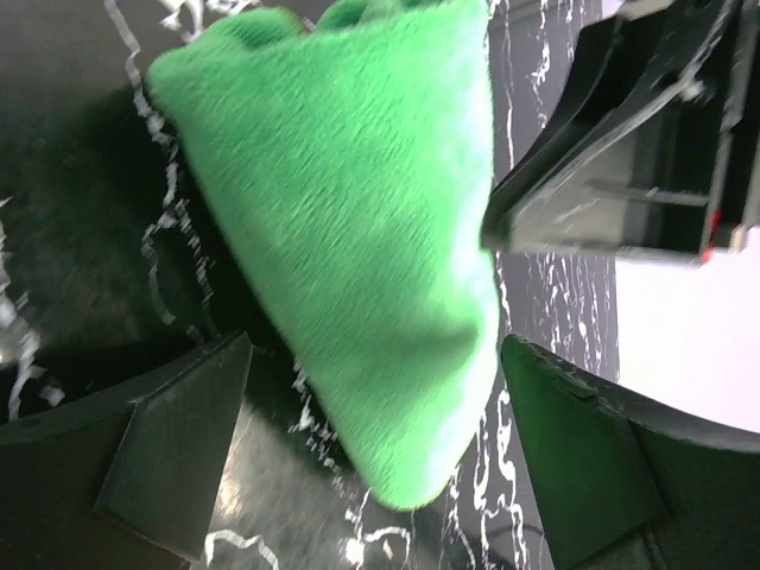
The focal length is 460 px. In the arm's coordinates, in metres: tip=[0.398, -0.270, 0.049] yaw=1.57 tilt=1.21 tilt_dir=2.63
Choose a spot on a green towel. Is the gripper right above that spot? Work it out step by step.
Green towel: at (339, 141)
Going straight down, the gripper lands at: (375, 349)
Offset right in the image ≈ -0.032 m
Offset up in the image ≈ 0.055 m
Image right, in the arm's axes = (cos(yaw), sin(yaw)) = (cos(1.57), sin(1.57)) = (0.001, 1.000)
Image up, in the arm's axes = (-sin(yaw), cos(yaw)) = (-1.000, 0.001)
Move = offset right × image right + offset up × image up = -0.032 × (0.001, 1.000) + 0.055 × (-1.000, 0.001) = (-0.055, -0.032) m
Goal = tip + move = (0.398, -0.270) + (-0.055, -0.032) = (0.343, -0.302) m
Length of the move = √((-0.055)² + (-0.032)²) = 0.064 m
Lined up (within 0.02 m)? 0.064 ≥ 0.02, so no
